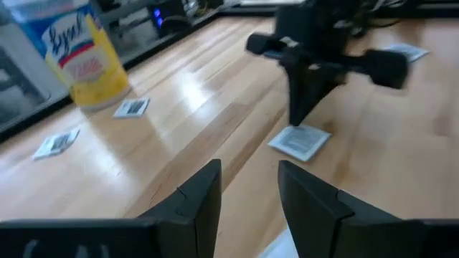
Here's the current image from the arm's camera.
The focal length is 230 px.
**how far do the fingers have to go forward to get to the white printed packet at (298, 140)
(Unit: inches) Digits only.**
6.5

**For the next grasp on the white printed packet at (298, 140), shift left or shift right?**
right

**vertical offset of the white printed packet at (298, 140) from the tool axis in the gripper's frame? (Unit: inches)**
down: 2.0

